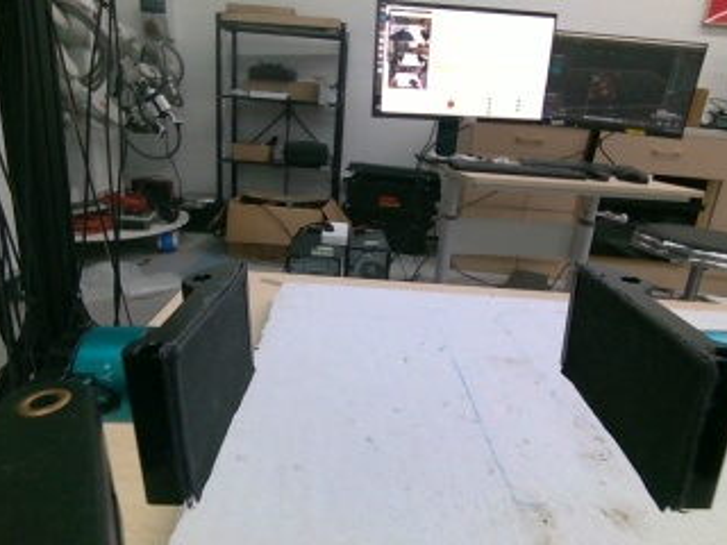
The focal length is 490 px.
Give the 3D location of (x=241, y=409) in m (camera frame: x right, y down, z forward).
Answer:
(-0.065, 0.074, 0.263)

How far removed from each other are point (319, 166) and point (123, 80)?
1164mm

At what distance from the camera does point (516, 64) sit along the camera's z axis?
169.7 centimetres

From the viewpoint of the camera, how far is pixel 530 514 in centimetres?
20.6

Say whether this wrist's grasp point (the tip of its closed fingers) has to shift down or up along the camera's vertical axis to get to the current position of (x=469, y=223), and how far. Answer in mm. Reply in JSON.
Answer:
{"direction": "up", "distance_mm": 200}

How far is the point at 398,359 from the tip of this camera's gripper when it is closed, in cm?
22.3

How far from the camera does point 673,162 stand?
2.466 m

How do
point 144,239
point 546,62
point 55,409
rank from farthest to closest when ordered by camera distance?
1. point 144,239
2. point 546,62
3. point 55,409

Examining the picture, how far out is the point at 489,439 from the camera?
0.831 feet

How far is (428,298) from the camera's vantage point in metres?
0.442

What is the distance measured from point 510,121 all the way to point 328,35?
61.05 inches

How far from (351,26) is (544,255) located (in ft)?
6.086

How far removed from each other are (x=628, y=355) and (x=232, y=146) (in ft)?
10.320

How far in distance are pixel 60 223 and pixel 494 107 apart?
1.386 meters

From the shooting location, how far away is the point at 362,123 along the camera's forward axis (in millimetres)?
3101

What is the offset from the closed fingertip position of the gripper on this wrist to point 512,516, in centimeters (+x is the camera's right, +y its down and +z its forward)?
(5.3, 9.5, 9.1)

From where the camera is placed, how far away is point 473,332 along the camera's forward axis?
37.8cm

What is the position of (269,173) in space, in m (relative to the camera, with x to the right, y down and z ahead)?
(-0.610, -0.639, 3.190)

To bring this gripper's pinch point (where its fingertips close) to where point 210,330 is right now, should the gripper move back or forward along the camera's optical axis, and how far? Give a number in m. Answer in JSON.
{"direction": "back", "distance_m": 0.029}

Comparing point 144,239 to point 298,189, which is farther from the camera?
point 298,189

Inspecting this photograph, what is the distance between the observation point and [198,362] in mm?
79

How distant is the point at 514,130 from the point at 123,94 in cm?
206.7

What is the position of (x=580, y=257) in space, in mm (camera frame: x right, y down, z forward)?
(876, -60, 1989)

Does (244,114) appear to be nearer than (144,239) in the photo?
No

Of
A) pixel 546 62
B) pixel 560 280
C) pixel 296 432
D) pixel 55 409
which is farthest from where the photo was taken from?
pixel 560 280

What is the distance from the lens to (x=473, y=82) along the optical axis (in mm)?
1696

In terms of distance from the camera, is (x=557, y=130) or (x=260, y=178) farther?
(x=260, y=178)
